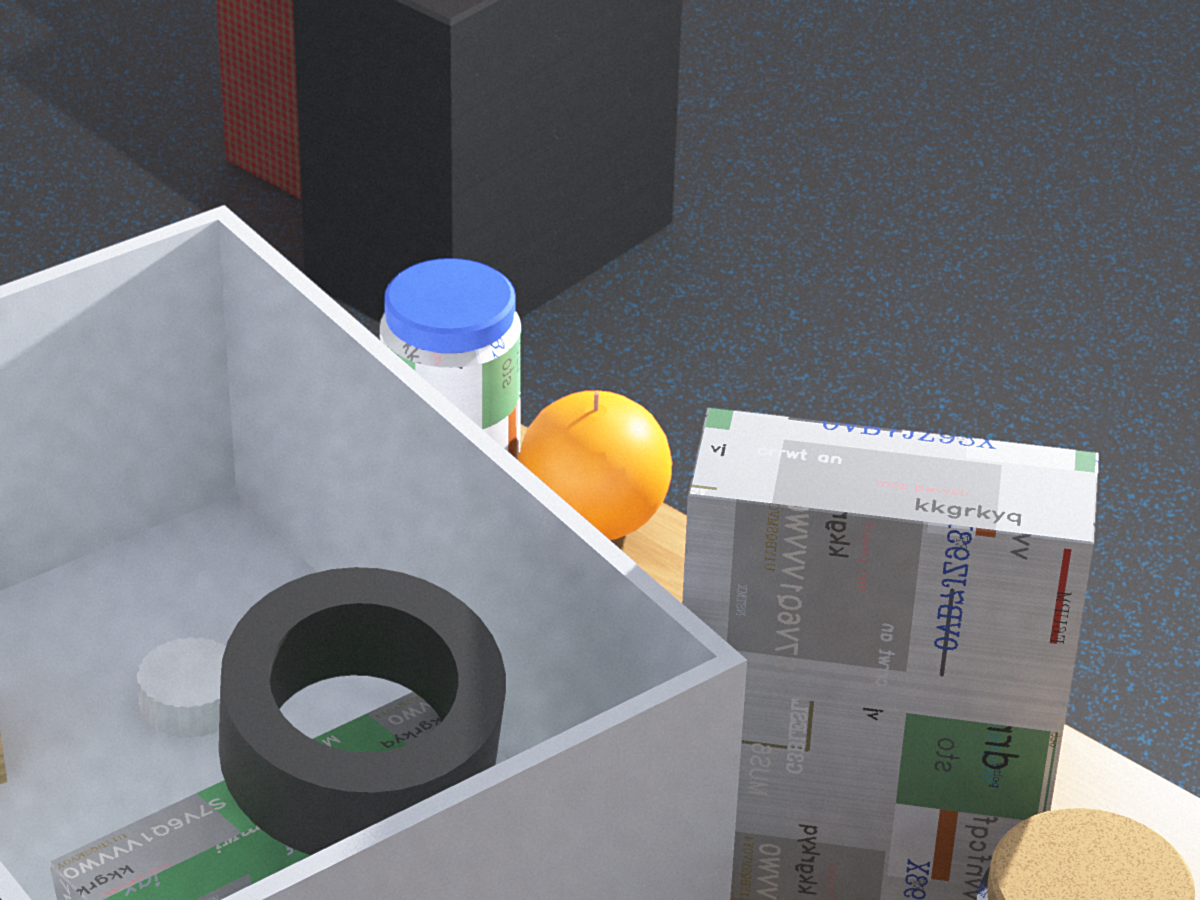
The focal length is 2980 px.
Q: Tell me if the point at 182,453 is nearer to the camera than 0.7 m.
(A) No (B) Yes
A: (A) No
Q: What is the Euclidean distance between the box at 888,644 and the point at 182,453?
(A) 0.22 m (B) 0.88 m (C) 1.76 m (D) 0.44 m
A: (D) 0.44 m
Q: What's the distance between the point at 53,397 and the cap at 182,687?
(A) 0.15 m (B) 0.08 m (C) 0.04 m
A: (A) 0.15 m
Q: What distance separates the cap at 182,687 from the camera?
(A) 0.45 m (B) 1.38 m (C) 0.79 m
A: (B) 1.38 m
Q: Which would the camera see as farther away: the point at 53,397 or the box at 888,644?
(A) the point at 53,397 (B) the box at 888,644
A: (A) the point at 53,397
